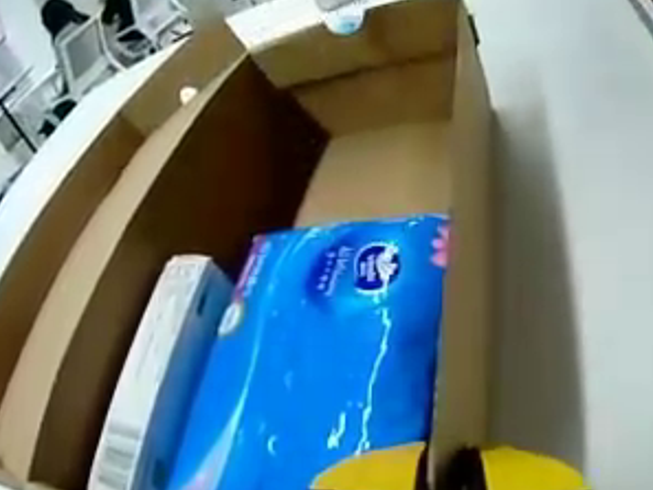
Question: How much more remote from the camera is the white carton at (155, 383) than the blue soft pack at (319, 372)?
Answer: approx. 2.4 cm

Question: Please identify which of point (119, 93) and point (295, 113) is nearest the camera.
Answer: point (295, 113)

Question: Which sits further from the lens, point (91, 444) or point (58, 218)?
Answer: point (58, 218)

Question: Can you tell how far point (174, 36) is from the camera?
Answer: approx. 347.4 cm

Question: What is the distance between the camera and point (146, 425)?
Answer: approx. 16.0 cm

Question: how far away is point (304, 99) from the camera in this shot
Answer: approx. 32.4 cm

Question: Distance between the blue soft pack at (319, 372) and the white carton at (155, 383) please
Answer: approx. 7.3 cm

